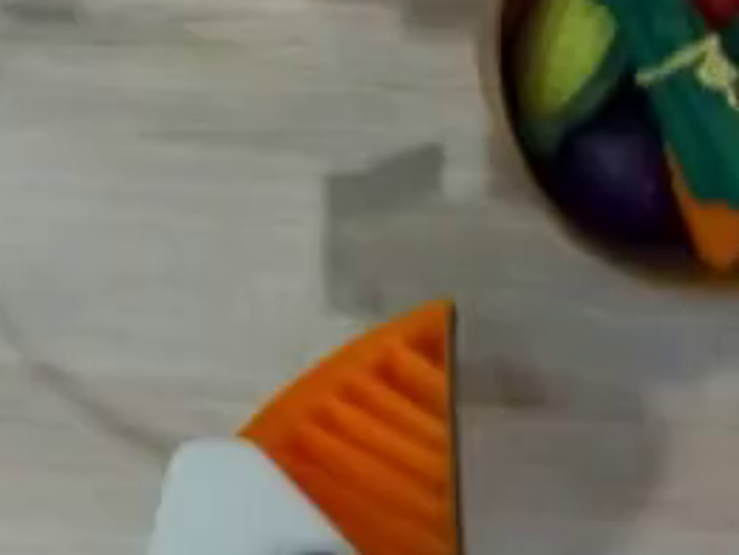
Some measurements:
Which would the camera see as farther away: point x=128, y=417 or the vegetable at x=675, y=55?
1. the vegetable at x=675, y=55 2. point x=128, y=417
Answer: 2
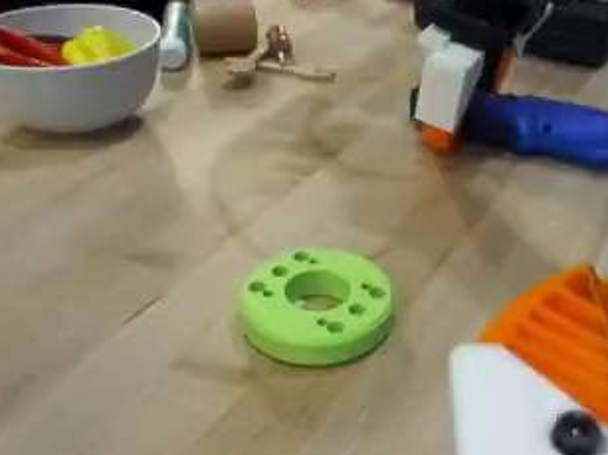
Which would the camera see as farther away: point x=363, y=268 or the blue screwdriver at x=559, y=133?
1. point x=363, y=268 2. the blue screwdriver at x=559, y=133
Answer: 2
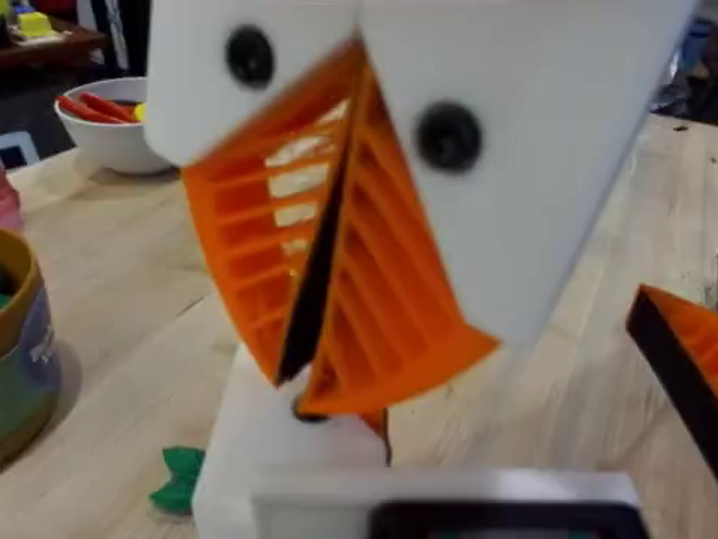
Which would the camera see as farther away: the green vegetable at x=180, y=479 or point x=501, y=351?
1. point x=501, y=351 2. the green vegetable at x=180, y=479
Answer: 1
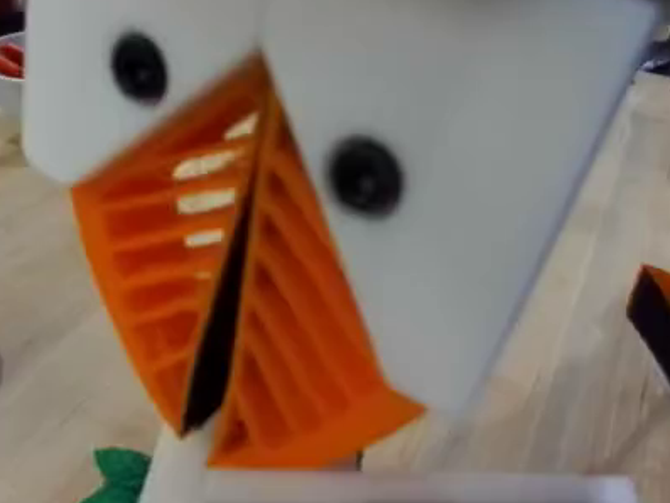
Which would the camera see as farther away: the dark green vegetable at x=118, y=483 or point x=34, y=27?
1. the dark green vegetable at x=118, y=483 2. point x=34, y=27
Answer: 1
